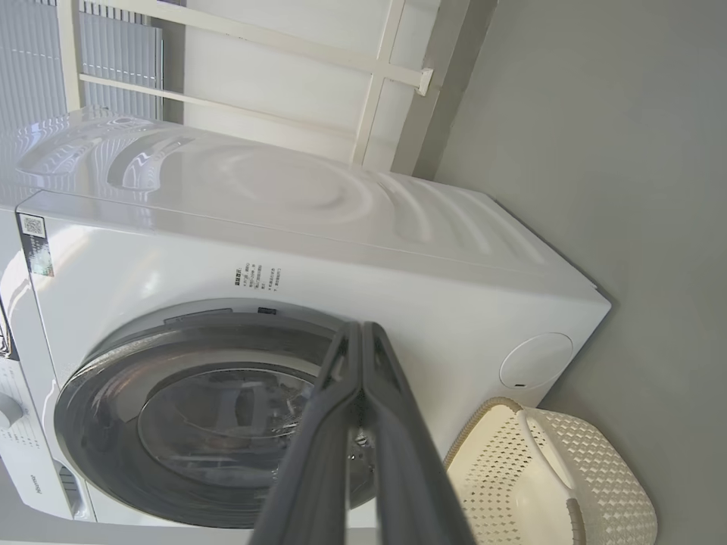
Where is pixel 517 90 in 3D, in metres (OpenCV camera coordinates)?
(0.320, -0.378, 0.769)

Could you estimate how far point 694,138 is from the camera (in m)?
0.413

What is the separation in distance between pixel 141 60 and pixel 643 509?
4.188 ft

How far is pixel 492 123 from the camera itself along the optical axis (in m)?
0.839

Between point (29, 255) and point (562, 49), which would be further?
point (562, 49)

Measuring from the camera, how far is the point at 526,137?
72.1cm

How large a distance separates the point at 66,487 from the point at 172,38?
991 millimetres

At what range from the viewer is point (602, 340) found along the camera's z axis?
19.93 inches

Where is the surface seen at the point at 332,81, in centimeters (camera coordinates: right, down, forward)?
(-8.5, -52.0, 99.5)

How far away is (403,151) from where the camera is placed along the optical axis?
110.9 cm

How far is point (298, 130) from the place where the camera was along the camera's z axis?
1052 mm

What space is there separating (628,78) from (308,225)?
0.488m

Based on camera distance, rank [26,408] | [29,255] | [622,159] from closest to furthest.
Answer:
[29,255] → [26,408] → [622,159]

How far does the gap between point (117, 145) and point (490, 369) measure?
0.572 metres

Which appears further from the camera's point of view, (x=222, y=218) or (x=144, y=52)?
(x=144, y=52)

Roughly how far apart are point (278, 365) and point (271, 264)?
108mm

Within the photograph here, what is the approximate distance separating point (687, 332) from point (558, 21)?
1.920ft

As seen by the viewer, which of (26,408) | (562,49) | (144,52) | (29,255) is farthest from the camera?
(144,52)

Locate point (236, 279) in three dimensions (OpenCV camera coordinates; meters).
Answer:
(-0.129, 0.008, 0.371)

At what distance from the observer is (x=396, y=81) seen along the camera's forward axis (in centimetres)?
102.4

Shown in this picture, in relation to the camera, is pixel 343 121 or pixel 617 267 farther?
pixel 343 121

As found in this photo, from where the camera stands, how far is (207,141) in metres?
0.531

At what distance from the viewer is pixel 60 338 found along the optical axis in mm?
373
